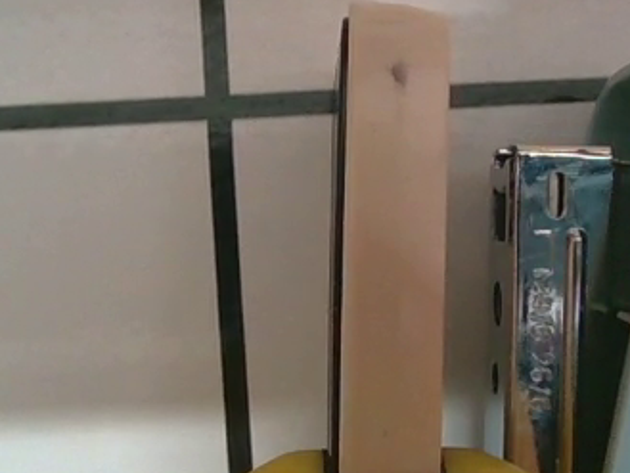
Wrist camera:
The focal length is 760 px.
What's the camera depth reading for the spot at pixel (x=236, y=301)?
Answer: 12.2 centimetres
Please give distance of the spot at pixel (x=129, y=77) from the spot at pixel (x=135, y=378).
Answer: 4.7 centimetres
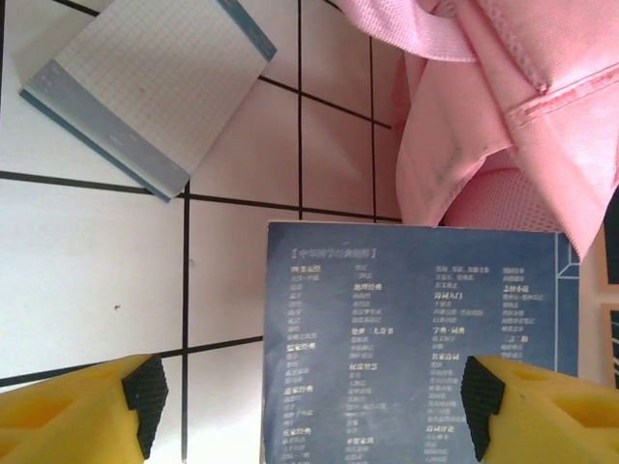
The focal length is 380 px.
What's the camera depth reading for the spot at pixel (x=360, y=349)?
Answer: 14.6 centimetres
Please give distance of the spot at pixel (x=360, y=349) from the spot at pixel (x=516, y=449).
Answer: 7.7 centimetres
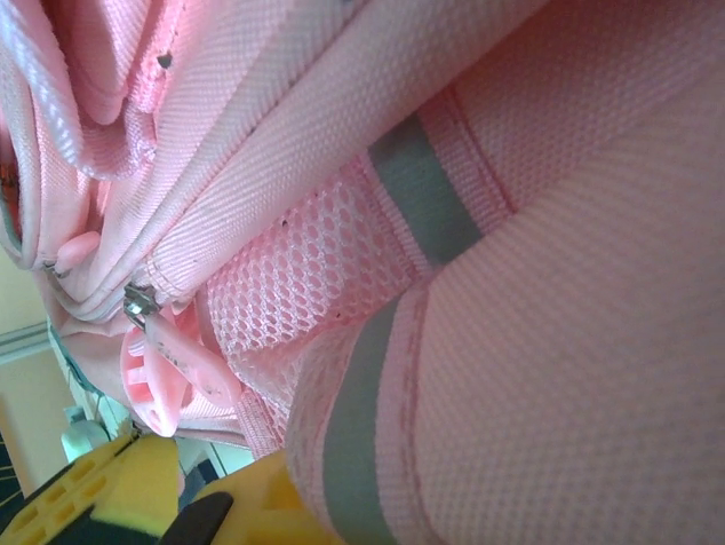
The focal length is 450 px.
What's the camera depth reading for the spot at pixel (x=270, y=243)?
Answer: 10.8 centimetres
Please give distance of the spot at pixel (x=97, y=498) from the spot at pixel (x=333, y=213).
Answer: 15.4 centimetres
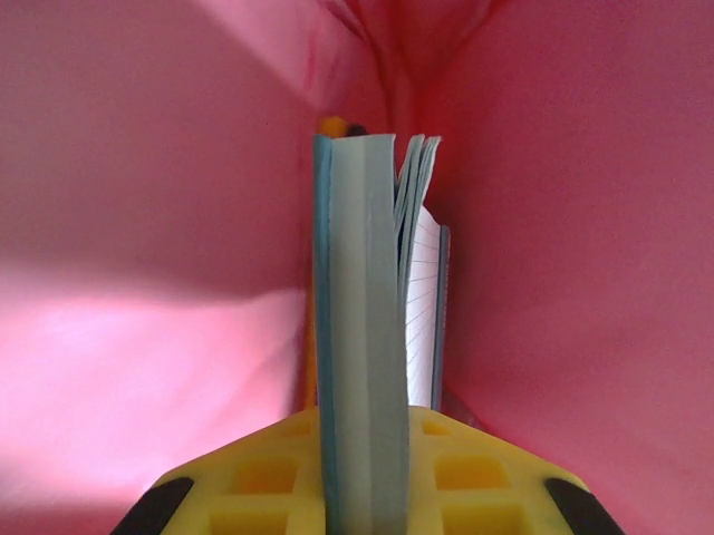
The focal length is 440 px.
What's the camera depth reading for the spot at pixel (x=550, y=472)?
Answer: 6.6 centimetres
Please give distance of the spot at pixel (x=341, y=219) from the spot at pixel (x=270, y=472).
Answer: 4.3 centimetres
